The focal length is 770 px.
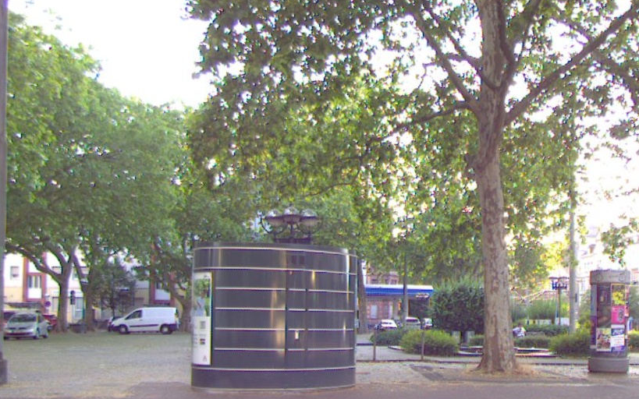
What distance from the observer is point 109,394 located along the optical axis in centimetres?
1342

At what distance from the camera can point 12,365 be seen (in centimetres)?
1914

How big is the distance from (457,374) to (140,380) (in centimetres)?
707

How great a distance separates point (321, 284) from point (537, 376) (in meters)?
6.16

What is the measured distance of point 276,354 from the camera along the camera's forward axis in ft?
47.4

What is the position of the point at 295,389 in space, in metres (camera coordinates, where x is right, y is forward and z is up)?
(-0.46, 14.37, -3.45)

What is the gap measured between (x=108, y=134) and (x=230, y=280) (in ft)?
96.5

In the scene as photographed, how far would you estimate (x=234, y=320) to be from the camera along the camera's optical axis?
14465 mm

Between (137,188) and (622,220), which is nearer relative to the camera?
(622,220)

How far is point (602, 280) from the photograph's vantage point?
2063 centimetres

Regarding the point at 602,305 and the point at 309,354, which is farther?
the point at 602,305

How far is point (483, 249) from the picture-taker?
19557 millimetres

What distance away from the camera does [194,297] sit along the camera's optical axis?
1489cm

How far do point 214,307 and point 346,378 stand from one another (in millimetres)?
3054

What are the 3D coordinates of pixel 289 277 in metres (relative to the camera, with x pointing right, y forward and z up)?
(-0.58, 14.74, -1.45)

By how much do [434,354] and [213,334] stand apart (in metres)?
11.0

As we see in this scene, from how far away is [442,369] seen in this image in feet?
60.9

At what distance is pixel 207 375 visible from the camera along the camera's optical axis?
1445 cm

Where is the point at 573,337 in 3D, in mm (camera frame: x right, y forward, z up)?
(9059, 26351, -4648)

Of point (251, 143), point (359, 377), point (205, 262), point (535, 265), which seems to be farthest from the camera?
point (535, 265)

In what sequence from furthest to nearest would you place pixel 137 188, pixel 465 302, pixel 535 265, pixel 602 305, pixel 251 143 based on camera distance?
pixel 535 265
pixel 137 188
pixel 465 302
pixel 251 143
pixel 602 305

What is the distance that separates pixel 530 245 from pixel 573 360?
1446 inches

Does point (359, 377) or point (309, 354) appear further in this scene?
point (359, 377)
